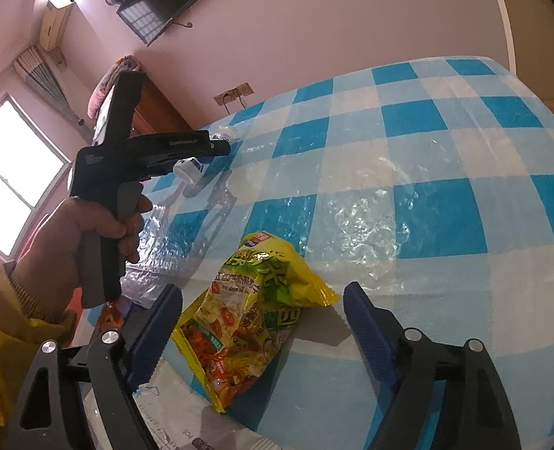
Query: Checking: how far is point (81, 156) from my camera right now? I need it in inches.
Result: 5.2 inches.
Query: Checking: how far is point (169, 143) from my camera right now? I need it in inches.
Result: 7.2 inches.
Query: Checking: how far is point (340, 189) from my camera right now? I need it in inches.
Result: 6.8 inches.
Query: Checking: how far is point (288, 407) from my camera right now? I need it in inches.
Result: 3.9 inches.
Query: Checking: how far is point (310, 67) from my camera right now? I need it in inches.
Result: 45.3 inches.
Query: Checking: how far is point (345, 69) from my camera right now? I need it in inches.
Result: 42.6 inches.
